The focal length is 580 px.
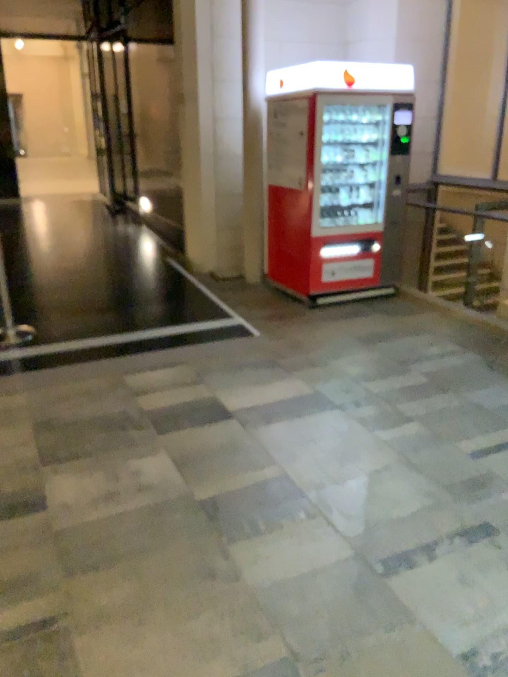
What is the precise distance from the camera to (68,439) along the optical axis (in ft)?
10.0

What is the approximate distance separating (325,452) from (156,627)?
1.28 m

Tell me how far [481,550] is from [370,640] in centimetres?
66

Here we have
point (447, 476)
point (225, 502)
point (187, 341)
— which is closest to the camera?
point (225, 502)

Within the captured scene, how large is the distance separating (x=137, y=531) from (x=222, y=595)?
1.65 ft

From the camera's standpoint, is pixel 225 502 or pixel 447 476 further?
pixel 447 476

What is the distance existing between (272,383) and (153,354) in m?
0.98

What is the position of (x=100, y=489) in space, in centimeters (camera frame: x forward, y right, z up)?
(262, -70, -72)

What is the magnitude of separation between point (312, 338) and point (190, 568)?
8.45 ft

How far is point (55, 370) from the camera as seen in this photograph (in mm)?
3934

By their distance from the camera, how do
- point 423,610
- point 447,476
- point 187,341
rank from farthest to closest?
point 187,341 > point 447,476 > point 423,610

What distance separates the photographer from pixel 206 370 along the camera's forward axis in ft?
12.8

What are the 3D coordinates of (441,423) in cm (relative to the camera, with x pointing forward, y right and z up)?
(318, 105, -51)

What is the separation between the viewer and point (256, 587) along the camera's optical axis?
2.06 meters

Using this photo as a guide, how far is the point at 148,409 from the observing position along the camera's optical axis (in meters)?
3.38

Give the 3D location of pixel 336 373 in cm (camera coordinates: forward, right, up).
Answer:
(386, 56, -28)

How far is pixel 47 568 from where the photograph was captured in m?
2.15

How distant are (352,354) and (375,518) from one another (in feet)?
6.16

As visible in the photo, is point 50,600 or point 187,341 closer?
point 50,600

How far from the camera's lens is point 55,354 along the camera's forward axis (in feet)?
13.6

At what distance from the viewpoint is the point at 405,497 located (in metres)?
2.55

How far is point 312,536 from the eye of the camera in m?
2.31
